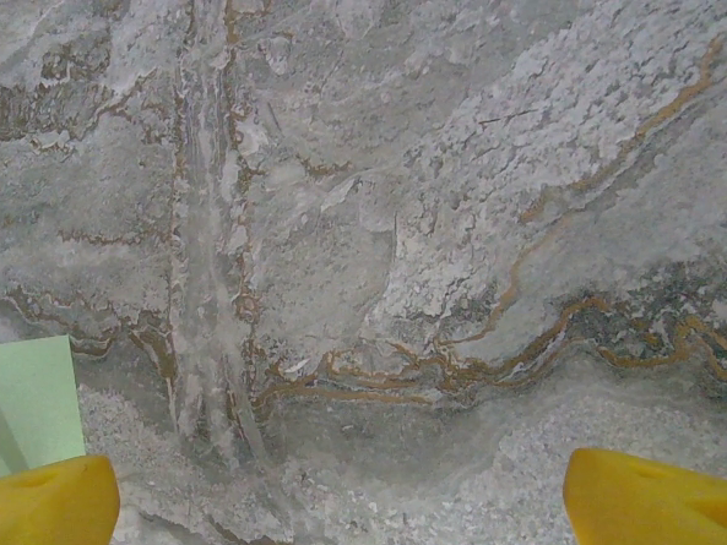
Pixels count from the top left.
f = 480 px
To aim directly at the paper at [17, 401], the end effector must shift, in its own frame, down.
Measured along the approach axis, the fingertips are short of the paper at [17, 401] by 132 millimeters.
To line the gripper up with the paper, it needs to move 167 millimeters to the left.
